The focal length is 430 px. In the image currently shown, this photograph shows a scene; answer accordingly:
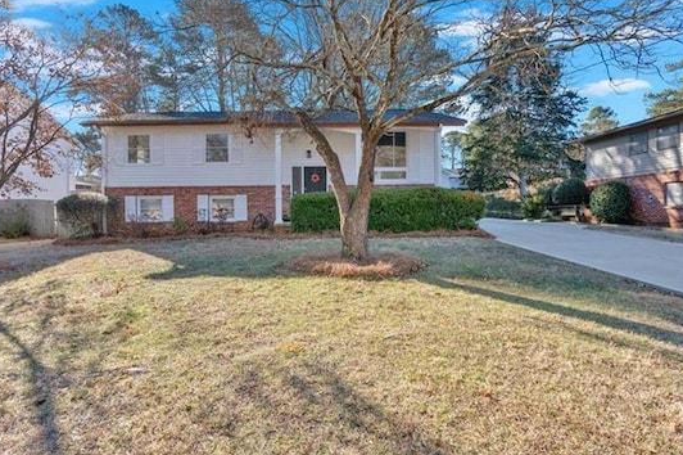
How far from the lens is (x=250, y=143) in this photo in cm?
1514

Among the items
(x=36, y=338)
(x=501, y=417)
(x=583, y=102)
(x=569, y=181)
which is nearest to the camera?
(x=501, y=417)

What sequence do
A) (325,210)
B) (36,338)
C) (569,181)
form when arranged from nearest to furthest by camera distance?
(36,338) < (325,210) < (569,181)

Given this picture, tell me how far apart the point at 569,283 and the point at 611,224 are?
15482 mm

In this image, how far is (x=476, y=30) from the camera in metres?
7.21

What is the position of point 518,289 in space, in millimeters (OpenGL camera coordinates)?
(2448, -863, -6201)

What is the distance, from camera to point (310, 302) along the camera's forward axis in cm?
537

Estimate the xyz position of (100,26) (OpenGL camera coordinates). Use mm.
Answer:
(-5820, 4856, -9989)

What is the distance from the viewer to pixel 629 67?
6372mm

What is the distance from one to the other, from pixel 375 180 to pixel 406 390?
46.4 feet

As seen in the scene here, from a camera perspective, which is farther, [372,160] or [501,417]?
[372,160]

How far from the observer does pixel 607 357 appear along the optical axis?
3.71 meters

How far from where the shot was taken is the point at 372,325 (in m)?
4.47

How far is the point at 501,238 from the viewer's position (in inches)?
506

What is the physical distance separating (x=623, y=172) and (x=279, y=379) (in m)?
22.1

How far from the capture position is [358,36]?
25.7 ft

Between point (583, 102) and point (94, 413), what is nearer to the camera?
point (94, 413)

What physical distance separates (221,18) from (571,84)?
5976 mm

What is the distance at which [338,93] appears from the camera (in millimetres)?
8875

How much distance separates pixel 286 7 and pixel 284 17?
17cm

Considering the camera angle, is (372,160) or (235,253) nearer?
(372,160)

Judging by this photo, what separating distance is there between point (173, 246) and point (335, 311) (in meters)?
7.89

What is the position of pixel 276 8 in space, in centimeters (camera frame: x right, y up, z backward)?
(-114, 383, -740)
